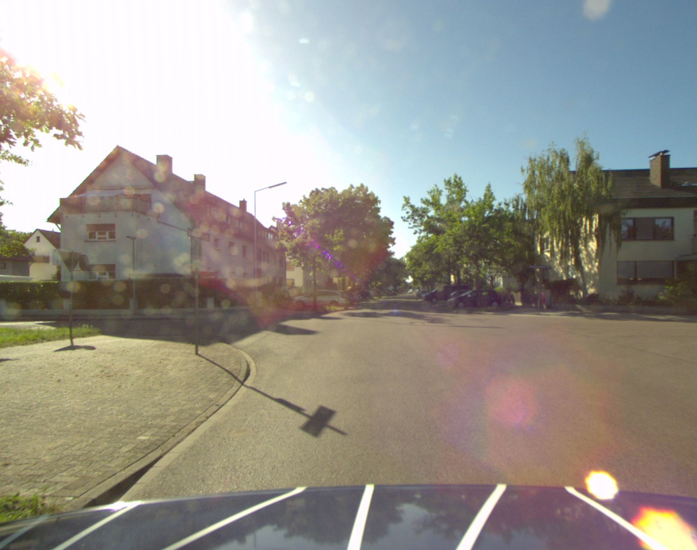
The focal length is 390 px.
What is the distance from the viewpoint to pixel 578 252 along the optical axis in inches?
854

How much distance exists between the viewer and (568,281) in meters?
28.2

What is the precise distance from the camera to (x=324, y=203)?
132 feet

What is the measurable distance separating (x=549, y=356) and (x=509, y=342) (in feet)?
7.54

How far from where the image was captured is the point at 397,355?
954 centimetres

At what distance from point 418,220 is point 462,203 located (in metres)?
3.93

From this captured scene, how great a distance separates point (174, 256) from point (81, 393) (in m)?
25.1

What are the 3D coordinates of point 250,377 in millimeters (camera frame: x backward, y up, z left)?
(-7605, -2001, 1866)

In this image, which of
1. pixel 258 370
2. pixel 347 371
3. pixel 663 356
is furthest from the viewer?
pixel 663 356

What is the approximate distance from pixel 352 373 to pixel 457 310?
2135cm

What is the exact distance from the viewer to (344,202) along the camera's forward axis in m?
36.8

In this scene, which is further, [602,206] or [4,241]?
[602,206]

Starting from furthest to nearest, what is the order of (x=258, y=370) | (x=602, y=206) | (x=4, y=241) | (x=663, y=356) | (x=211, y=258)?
(x=211, y=258)
(x=602, y=206)
(x=4, y=241)
(x=663, y=356)
(x=258, y=370)

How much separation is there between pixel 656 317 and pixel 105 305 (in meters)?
30.4

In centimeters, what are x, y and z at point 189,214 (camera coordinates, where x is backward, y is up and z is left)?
(-2898, 429, 1132)

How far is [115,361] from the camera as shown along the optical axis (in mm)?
8914

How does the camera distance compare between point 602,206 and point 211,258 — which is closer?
point 602,206

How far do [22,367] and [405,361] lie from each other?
8008 mm

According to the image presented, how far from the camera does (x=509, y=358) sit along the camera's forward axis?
28.8ft

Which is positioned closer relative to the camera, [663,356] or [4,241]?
[663,356]

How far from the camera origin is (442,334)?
13324 mm

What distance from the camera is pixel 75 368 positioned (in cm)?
808

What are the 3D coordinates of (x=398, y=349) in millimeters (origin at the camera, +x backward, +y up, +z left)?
(-10282, -2015, -1377)
